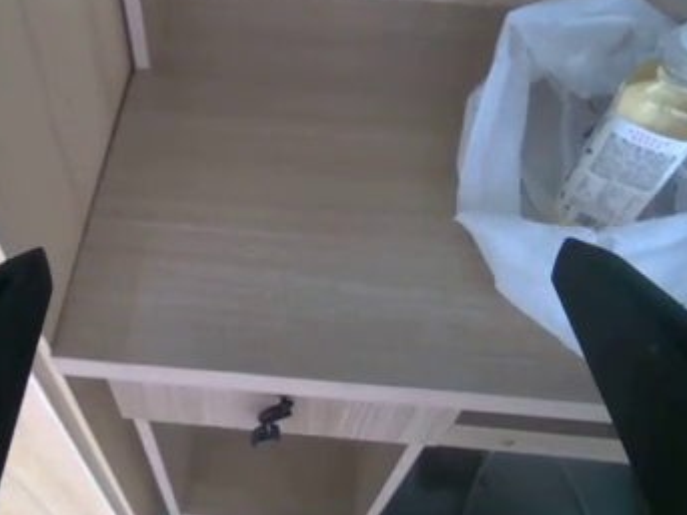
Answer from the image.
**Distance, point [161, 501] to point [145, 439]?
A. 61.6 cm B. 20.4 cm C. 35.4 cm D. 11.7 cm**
C. 35.4 cm

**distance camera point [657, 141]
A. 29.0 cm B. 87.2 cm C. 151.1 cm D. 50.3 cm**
D. 50.3 cm

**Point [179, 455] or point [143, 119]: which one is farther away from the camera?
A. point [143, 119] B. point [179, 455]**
B. point [179, 455]

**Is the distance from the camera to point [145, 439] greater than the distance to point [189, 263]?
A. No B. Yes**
B. Yes

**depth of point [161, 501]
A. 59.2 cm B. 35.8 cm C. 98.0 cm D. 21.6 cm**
C. 98.0 cm

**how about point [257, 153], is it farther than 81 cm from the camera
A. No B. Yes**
A. No

